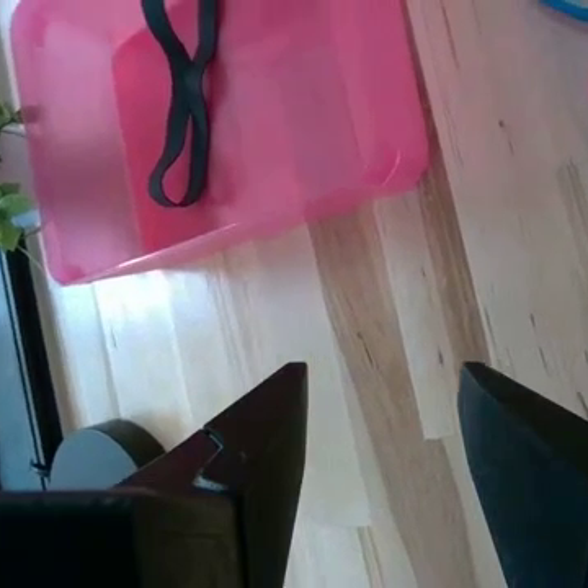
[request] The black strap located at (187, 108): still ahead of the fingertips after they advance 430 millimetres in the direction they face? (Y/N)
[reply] N
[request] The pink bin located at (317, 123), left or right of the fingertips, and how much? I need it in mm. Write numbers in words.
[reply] Left: twenty-six millimetres
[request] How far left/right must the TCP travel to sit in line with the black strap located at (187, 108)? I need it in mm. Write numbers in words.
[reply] Left: one hundred thirteen millimetres
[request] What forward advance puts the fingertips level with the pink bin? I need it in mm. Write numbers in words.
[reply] Two hundred thirteen millimetres
